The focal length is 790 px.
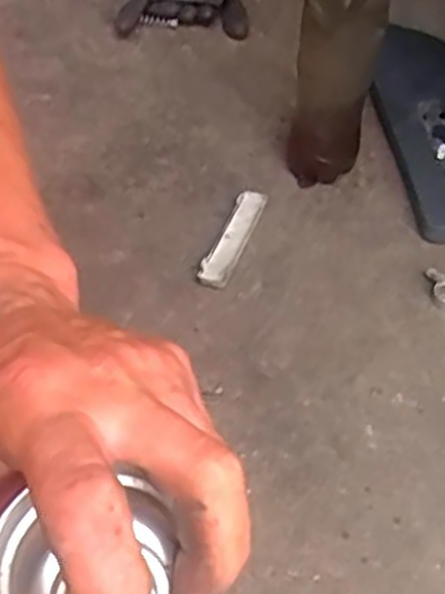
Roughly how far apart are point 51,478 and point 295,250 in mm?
475

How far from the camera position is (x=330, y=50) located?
59.6 cm

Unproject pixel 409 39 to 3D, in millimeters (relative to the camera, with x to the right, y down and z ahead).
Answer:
(210, -289, 871)

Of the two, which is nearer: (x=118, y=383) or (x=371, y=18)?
(x=118, y=383)

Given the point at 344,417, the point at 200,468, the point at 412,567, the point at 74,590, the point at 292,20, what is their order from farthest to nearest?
1. the point at 292,20
2. the point at 344,417
3. the point at 412,567
4. the point at 200,468
5. the point at 74,590

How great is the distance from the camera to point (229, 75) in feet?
2.761

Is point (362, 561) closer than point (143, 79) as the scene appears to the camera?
Yes

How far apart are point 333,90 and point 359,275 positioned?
0.498ft

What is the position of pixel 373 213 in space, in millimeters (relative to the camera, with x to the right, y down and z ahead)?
(133, -73, 689)

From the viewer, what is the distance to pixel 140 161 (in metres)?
0.735

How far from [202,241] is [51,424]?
459 millimetres

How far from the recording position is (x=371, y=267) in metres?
0.642

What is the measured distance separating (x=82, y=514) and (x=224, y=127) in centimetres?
62.2

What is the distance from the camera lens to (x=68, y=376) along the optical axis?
0.229 m

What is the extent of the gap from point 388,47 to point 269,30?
15.0cm

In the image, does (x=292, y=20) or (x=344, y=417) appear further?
(x=292, y=20)

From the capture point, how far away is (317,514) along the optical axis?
0.500 meters

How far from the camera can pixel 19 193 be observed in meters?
0.314

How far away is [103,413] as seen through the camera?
0.225m

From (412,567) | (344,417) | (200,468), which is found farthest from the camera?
(344,417)

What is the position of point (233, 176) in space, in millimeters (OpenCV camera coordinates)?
(10, -110, 722)

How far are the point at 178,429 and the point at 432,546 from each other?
0.315 meters

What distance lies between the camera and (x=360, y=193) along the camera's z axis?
711mm
